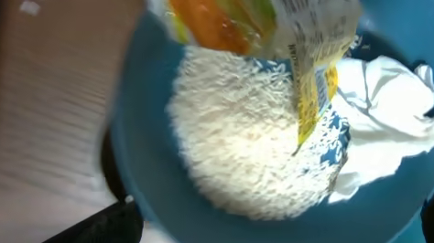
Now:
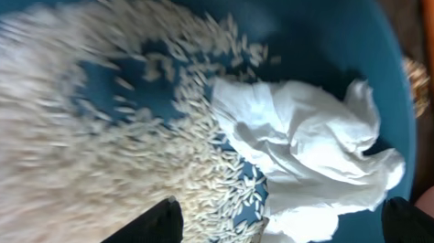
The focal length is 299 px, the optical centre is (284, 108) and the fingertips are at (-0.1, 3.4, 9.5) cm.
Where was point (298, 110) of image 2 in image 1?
[384, 75]
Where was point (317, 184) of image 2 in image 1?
[386, 134]
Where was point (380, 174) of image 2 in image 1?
out of view
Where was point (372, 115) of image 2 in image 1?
[432, 86]
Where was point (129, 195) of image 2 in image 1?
[267, 117]
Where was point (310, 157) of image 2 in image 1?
[386, 113]
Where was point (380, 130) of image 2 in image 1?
out of view
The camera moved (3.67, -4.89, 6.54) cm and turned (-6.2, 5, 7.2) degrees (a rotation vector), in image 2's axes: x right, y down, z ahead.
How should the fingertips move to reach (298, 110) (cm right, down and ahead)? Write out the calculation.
Same point in image 1: (384, 75)
Lens distortion: small
Without the rotation = (384, 75) rotated by (6.2, -5, -7.2) degrees = (351, 32)
Parallax in y = 32 − 110 = -78 px
Pixels from centre = 32 − 108 = -76 px
Depth = (focal length × move down − pixels from centre × move ahead) / parallax = (299 × (-4.89) − (-76) × 6.54) / (-78) = (-1462.11 − (-497.04)) / (-78) = -965.07 / (-78) = 12.4 cm
Right of the camera = (x − centre x) × depth / focal length = (298 − 284) × 12.4 / 299 = 0.6 cm
Down from the camera = (y − centre y) × depth / focal length = (110 − 108) × 12.4 / 299 = 0.1 cm
From the fingertips = (right, down, depth) − fingertips = (0.6, 0.1, 12.4) − (-0.1, 3.4, 9.5) = (0.7, -3.3, 2.9) cm
Between the fingers? no
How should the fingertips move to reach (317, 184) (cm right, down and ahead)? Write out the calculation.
Same point in image 1: (386, 134)
Lens distortion: small
Without the rotation = (386, 134) rotated by (6.2, -5, -7.2) degrees = (358, 90)
Parallax in y = 90 − 184 = -94 px
Pixels from centre = 90 − 108 = -18 px
Depth = (focal length × move down − pixels from centre × move ahead) / parallax = (299 × (-4.89) − (-18) × 6.54) / (-94) = (-1462.11 − (-117.72)) / (-94) = -1344.39 / (-94) = 14.3 cm
Right of the camera = (x − centre x) × depth / focal length = (317 − 284) × 14.3 / 299 = 1.6 cm
Down from the camera = (y − centre y) × depth / focal length = (184 − 108) × 14.3 / 299 = 3.6 cm
From the fingertips = (right, down, depth) − fingertips = (1.6, 3.6, 14.3) − (-0.1, 3.4, 9.5) = (1.7, 0.2, 4.8) cm
Between the fingers? no
